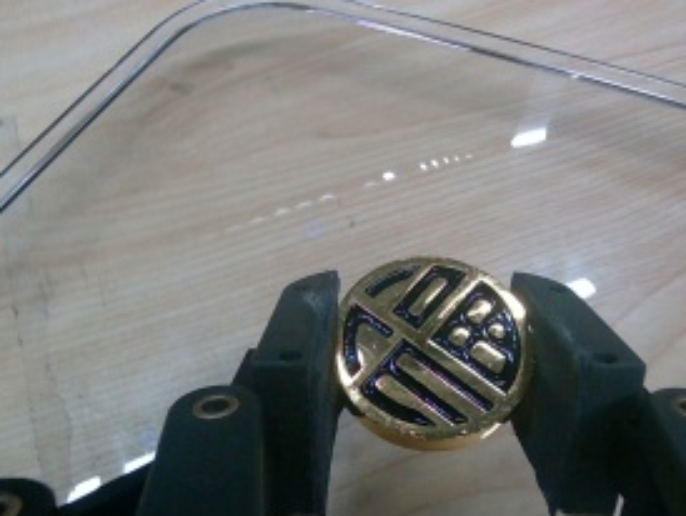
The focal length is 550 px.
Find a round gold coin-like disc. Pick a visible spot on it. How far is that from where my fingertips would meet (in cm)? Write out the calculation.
Where the fingertips would meet: at (419, 337), depth ≈ 11.4 cm
Round gold coin-like disc: at (434, 354), depth ≈ 9.0 cm
Ahead = object depth − fingertip depth = 9.0 − 11.4 = -2.4 cm
Right of the fingertips ≈ 0.1 cm
Down from the fingertips ≈ 0.1 cm
Distance = √(ahead² + right² + down²) = √((-2.4)² + 0.1² + 0.1²) = 2.4 cm
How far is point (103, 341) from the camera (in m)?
0.15
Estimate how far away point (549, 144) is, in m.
0.18
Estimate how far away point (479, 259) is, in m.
0.16
